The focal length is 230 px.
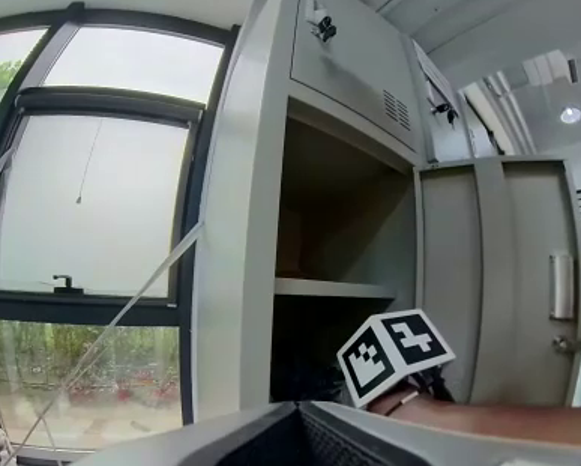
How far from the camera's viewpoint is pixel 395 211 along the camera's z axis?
40.6cm

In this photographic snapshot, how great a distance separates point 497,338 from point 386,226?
0.875ft

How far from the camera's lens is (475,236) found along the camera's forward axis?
28.6 centimetres

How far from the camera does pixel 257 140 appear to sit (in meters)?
0.227

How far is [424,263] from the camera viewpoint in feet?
1.076

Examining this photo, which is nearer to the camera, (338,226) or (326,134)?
(326,134)

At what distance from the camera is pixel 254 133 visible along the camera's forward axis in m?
0.239

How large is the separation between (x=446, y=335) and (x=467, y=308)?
5.1 centimetres

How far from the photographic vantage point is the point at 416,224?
34.6 centimetres

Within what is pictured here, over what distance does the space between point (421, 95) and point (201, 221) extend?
0.596 metres

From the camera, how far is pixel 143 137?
0.838 meters

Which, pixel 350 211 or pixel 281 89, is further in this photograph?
pixel 350 211

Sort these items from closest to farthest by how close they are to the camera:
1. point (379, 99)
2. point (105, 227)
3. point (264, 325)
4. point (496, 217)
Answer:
point (264, 325), point (496, 217), point (379, 99), point (105, 227)

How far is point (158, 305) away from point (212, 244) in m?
0.513

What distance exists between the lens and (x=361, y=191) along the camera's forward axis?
497 mm

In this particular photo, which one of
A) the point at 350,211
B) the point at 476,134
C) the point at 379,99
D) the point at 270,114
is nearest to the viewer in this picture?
the point at 270,114

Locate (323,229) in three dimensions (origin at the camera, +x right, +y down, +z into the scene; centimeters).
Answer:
(8.6, -1.1, 59.5)

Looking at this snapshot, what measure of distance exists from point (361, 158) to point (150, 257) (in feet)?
2.557

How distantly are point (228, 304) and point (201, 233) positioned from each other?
0.403 meters

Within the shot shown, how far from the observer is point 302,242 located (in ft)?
2.188

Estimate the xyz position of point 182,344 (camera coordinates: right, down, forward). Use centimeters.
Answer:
(-40.1, 39.5, 71.0)

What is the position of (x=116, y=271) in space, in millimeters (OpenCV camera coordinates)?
(-638, 113, 703)

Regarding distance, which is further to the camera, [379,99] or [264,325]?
[379,99]
